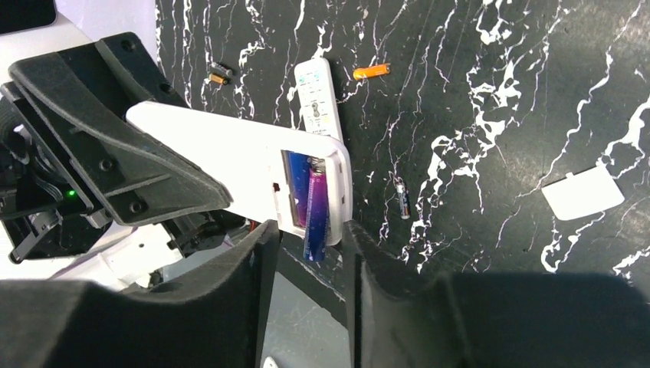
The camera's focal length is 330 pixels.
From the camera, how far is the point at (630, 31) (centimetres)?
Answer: Around 24.1 cm
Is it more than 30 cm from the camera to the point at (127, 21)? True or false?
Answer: True
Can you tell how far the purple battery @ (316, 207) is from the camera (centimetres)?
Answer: Around 14.4 cm
